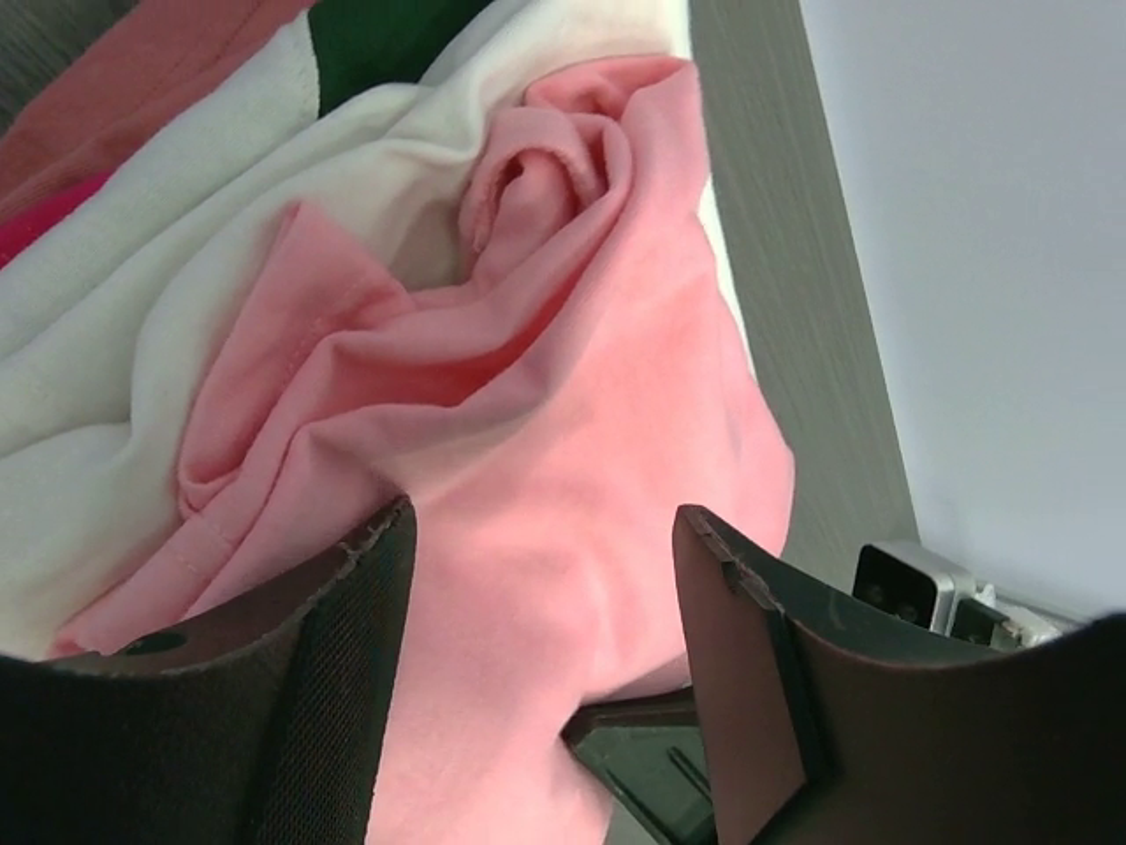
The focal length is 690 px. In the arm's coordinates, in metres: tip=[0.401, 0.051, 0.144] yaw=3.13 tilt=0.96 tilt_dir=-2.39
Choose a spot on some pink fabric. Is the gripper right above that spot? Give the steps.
Pink fabric: pixel (560, 396)
Spot straight below the gripper: (508, 495)
Gap right in the image ≈ 0.007 m
Gap up in the image ≈ 0.023 m
Image right, in the arm's axes = (cos(yaw), sin(yaw)) = (cos(3.13), sin(3.13)) = (-1.000, 0.012)
Image up, in the arm's axes = (-sin(yaw), cos(yaw)) = (-0.012, -1.000)
Move = gap right × image right + gap up × image up = 0.007 × (-1.000, 0.012) + 0.023 × (-0.012, -1.000) = (-0.007, -0.023) m
Target = tip + move = (0.401, 0.051) + (-0.007, -0.023) = (0.394, 0.028) m
Length of the move = √((-0.007)² + (-0.023)²) = 0.024 m
Lined up (within 0.02 m)? 0.024 ≥ 0.02, so no
